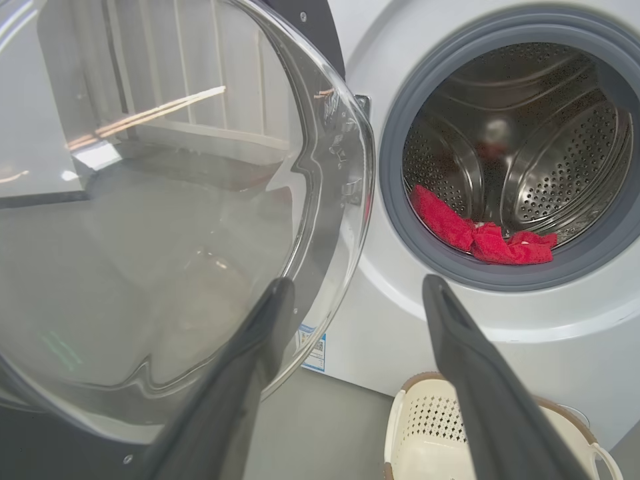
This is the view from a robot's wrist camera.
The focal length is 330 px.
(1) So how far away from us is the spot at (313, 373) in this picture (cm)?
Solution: Looks like 66.8 centimeters.
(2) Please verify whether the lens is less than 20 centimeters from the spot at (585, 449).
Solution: No
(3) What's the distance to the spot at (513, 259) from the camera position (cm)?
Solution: Around 44.3 centimeters.
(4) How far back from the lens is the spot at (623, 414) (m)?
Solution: I'd say 0.420 meters.
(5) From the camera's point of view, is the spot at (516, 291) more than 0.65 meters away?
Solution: No
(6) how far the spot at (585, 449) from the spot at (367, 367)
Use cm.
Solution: Roughly 34.0 centimeters.
